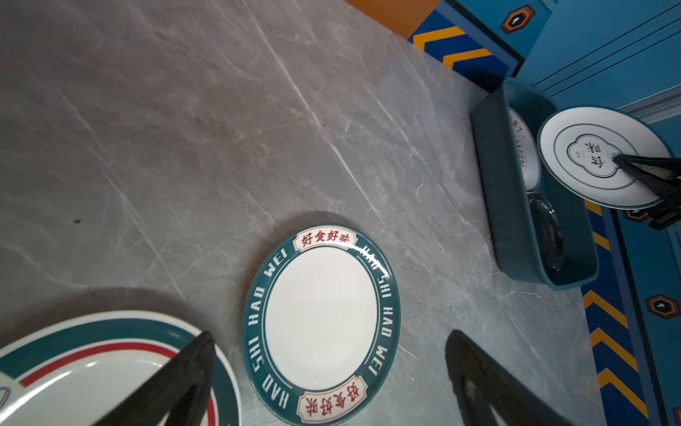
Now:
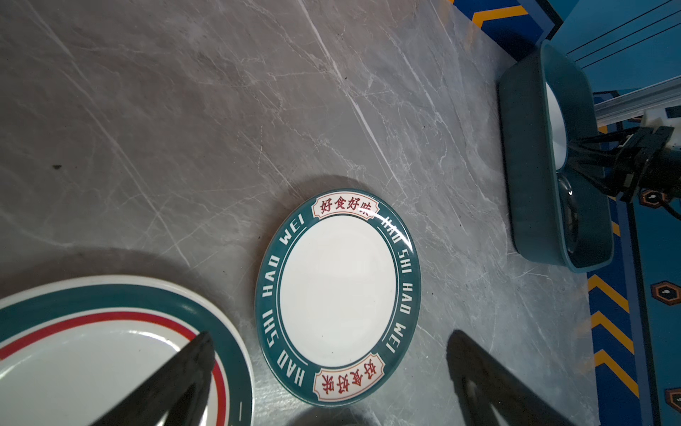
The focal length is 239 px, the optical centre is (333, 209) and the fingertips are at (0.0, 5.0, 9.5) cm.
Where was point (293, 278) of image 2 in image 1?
[278, 306]
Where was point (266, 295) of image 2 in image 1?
[252, 323]
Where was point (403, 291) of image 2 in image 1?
[383, 315]
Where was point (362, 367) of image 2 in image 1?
[345, 390]
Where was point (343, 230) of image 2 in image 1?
[324, 260]
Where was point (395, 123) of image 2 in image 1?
[371, 159]
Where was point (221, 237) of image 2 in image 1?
[213, 272]
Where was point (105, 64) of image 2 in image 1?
[119, 135]
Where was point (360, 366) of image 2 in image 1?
[343, 389]
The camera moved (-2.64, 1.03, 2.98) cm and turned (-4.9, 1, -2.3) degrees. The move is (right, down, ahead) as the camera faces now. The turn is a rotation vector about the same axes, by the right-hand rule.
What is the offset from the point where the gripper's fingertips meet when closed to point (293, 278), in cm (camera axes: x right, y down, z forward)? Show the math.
In image 1: (278, 306)
Lens distortion: small
Without the rotation = (278, 306) rotated by (4.9, -1, 2.3) degrees = (272, 281)
Shift in x = 272 − 293 = -21 px
Pixels from centre = 272 − 333 = -61 px
Depth = (focal length × move right − pixels from centre × move ahead) ÷ shift = (239 × (-2.64) − (-61) × 2.98) ÷ (-21) = (-630.96 − (-181.78)) ÷ (-21) = -449.18 ÷ (-21) = 21.4 cm
Right of the camera ≈ -3.5 cm
Down from the camera ≈ 5.8 cm
Offset = (right, down, depth) − fingertips = (-3.5, 5.8, 21.4) − (0.0, 5.0, 9.5) = (-3.5, 0.8, 11.9) cm
Between the fingers? no
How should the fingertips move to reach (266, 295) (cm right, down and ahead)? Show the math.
In image 1: (252, 323)
Lens distortion: small
Without the rotation = (252, 323) rotated by (4.9, -1, 2.3) degrees = (246, 296)
Shift in x = 246 − 266 = -20 px
Pixels from centre = 246 − 333 = -87 px
Depth = (focal length × move right − pixels from centre × move ahead) ÷ shift = (239 × (-2.64) − (-87) × 2.98) ÷ (-20) = (-630.96 − (-259.26)) ÷ (-20) = -371.7 ÷ (-20) = 18.6 cm
Right of the camera ≈ -5.1 cm
Down from the camera ≈ 6.3 cm
Offset = (right, down, depth) − fingertips = (-5.1, 6.3, 18.6) − (0.0, 5.0, 9.5) = (-5.1, 1.3, 9.1) cm
Between the fingers? no
